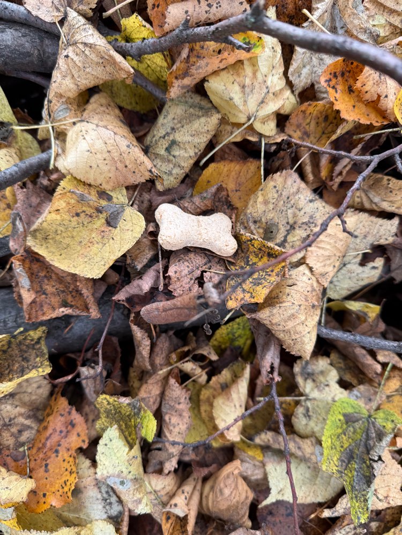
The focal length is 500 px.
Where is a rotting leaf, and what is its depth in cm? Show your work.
Location: (86, 228)
Edges: (28, 242), (141, 215)
Apparent span = sqrt((141 - 28)^2 + (242 - 215)^2) = 116 px
Real span: about 6.0 cm
Distance = focal length * real span / apparent span = 500 * 6.0 / 116 = 25.9 cm
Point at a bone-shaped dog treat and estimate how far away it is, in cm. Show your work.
Location: (194, 230)
Edges: (157, 222), (235, 240)
Apparent span = sqrt((235 - 157)^2 + (240 - 222)^2) = 80 px
Real span: about 4.2 cm
Distance = focal length * real span / apparent span = 500 * 4.2 / 80 = 26.2 cm
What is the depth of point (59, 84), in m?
0.256
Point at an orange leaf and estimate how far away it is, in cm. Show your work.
Location: (350, 93)
Edges: (329, 63), (376, 124)
Apparent span = sqrt((376 - 329)^2 + (124 - 63)^2) = 77 px
Real span: about 4.0 cm
Distance = focal length * real span / apparent span = 500 * 4.0 / 77 = 26.0 cm
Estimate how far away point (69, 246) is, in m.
0.254
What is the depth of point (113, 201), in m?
0.267
